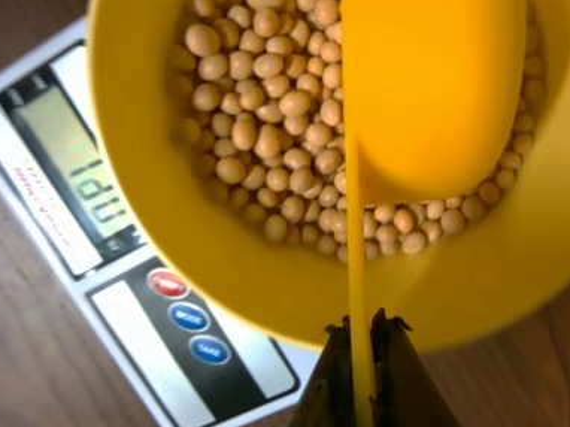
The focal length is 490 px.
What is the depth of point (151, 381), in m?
0.183
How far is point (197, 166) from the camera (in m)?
0.157
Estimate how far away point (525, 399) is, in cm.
20.4
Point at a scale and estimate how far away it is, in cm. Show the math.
Position in the image: (214, 375)
Edge pixels: (12, 65), (257, 418)
Span in pixels = √((257 - 12)² + (418 - 65)²) = 430 px
Real span ≈ 15.1 cm
Depth = focal length · real span / span in pixels = 490 · 15.1 / 430 = 17.2 cm
